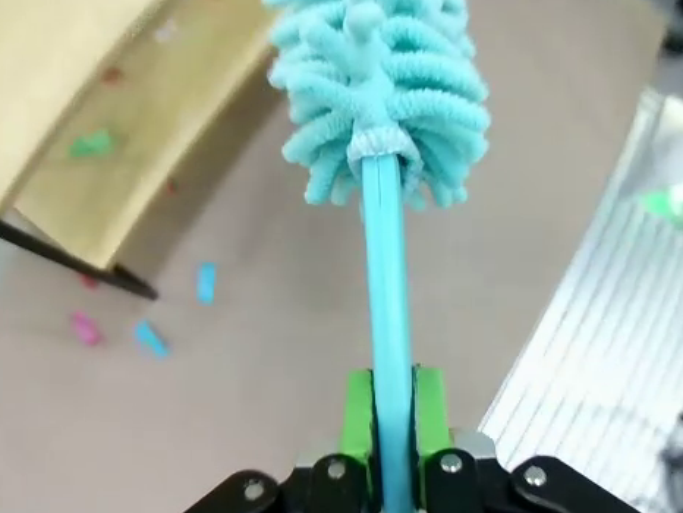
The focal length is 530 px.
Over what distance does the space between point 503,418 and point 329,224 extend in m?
0.379

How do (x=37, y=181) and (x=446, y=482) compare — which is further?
(x=37, y=181)

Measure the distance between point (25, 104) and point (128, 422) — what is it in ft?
1.351

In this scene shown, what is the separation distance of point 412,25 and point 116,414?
579 millimetres

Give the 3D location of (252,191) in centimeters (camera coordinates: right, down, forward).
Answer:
(-10.6, -7.7, 62.6)

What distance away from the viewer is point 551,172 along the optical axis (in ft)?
2.100

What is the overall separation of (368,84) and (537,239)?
0.545 m

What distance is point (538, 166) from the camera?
64.1 centimetres

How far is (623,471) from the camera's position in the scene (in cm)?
69.7

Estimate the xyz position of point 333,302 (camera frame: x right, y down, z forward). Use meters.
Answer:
(-0.009, 0.052, 0.601)

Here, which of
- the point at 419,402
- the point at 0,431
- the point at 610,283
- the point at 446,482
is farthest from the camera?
the point at 610,283

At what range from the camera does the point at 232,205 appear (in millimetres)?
622

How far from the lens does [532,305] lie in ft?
1.983

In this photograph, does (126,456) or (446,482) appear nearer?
(446,482)

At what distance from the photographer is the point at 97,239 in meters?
0.448

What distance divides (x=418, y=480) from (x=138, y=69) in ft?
1.585

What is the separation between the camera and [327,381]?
58.4cm

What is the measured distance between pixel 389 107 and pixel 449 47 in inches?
1.04

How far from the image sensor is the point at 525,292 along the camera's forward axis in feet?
1.993

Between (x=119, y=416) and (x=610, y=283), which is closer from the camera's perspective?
(x=119, y=416)

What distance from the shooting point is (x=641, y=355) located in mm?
737

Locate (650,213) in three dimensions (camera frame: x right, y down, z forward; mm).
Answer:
(510, -70, 779)

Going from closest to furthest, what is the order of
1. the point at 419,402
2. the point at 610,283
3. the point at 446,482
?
the point at 446,482
the point at 419,402
the point at 610,283
